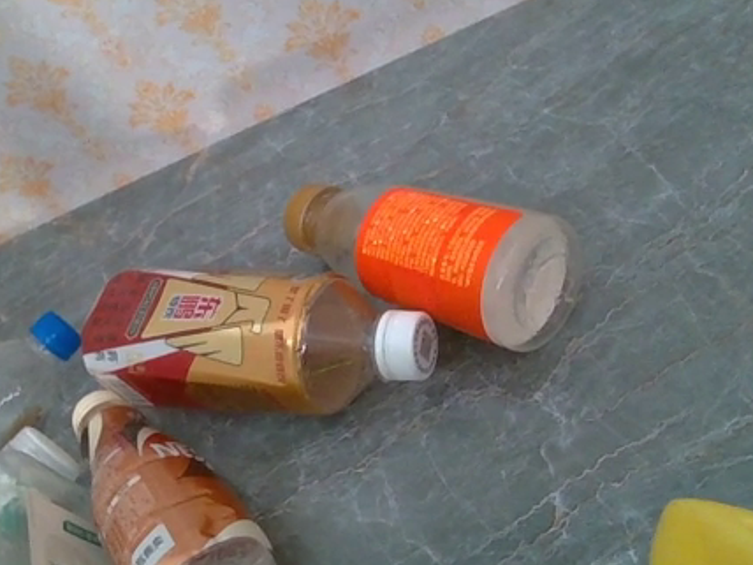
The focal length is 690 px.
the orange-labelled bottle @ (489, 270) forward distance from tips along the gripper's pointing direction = 17.4 centimetres
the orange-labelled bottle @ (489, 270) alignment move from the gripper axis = right: 7.1 centimetres, down: 4.4 centimetres
